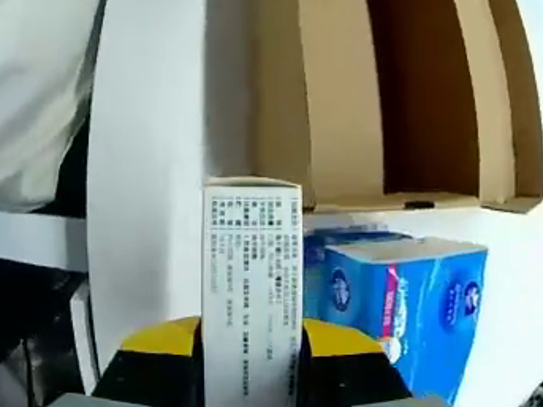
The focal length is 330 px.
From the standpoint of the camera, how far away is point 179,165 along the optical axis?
8.91 inches

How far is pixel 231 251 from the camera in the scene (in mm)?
89

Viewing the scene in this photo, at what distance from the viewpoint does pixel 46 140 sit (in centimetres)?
23.5

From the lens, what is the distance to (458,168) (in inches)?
9.20

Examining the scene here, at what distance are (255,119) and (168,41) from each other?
0.293 ft

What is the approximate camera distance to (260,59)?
22.7cm

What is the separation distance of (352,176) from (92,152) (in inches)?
8.06

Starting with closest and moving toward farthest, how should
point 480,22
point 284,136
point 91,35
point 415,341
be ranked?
point 415,341 < point 284,136 < point 91,35 < point 480,22

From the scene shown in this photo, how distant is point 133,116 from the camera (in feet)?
0.697

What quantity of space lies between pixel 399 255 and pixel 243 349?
0.103 metres

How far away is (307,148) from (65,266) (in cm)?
25.3

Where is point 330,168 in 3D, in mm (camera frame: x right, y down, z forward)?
(48, -28, 269)

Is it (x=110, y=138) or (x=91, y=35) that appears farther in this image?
(x=91, y=35)

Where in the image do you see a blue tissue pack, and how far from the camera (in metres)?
[404,300], 0.146 metres

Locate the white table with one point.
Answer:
(531,293)

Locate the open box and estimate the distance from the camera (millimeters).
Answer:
[418, 54], 256 millimeters

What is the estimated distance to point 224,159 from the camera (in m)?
0.238

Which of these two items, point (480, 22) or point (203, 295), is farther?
point (480, 22)

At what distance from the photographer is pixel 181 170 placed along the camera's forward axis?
227 millimetres

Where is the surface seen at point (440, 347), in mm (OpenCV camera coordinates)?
(95, 82, 156)
